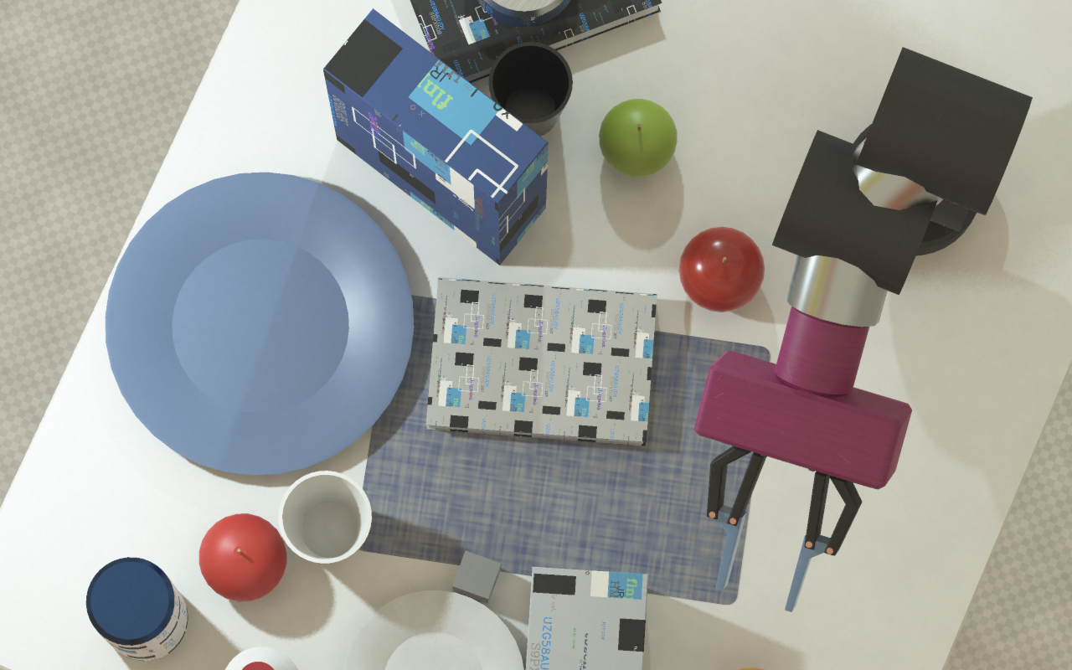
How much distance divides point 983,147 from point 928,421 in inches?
20.79

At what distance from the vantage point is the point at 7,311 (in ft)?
12.676

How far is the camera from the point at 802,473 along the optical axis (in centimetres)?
288.0

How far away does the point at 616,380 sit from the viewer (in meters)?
2.873

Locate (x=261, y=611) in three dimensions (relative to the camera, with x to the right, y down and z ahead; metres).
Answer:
(-0.213, 0.215, 2.857)

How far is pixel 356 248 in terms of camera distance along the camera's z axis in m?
2.900

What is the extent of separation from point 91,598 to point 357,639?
22.1 cm

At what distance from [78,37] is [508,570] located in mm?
1258

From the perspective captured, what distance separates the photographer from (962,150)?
2.399 metres

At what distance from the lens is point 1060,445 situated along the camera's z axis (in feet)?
12.609

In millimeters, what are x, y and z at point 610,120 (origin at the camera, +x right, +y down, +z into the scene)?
(58, -168, 2885)

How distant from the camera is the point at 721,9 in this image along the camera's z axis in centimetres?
295.1

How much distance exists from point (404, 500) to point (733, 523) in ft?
1.356

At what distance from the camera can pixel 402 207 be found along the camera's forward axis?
2.919 metres
